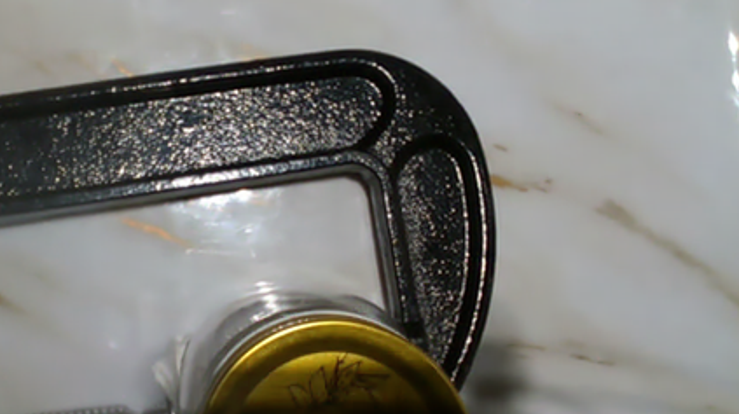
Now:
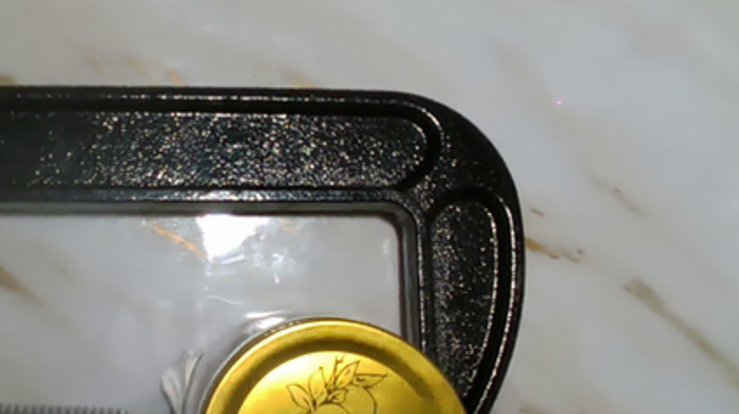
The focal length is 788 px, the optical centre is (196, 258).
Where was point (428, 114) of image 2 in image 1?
[380, 68]
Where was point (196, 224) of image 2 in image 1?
[165, 211]
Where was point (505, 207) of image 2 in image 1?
[468, 150]
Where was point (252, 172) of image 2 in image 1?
[212, 153]
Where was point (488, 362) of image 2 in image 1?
[468, 307]
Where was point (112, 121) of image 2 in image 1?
[66, 122]
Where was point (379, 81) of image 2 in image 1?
[327, 40]
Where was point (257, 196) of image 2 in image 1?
[221, 177]
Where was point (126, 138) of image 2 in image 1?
[83, 138]
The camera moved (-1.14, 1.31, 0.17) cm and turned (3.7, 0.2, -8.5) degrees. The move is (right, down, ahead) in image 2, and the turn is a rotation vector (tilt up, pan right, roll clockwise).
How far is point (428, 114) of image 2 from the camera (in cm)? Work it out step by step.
Same point in image 1: (380, 68)
Lens distortion: small
With the camera's turn undone = (380, 68) rotated by (-3.7, -0.2, 8.5) degrees = (397, 150)
Parallax in y = 150 - 114 = 36 px
Pixels from centre = 150 - 258 = -108 px
Depth = (focal length * move down - pixels from centre * move ahead) / parallax = (788 * 1.31 - (-108) * 0.17) / 36 = (1032.28 - (-18.36)) / 36 = 1050.64 / 36 = 29.2 cm
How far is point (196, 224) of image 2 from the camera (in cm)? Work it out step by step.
Same point in image 1: (165, 211)
Lens distortion: small
With the camera's turn undone = (165, 211) rotated by (-3.7, -0.2, 8.5) degrees = (166, 257)
Parallax in y = 257 - 224 = 33 px
Pixels from centre = 257 - 258 = -1 px
Depth = (focal length * move down - pixels from centre * move ahead) / parallax = (788 * 1.31 - (-1) * 0.17) / 33 = (1032.28 - (-0.17)) / 33 = 1032.45 / 33 = 31.3 cm
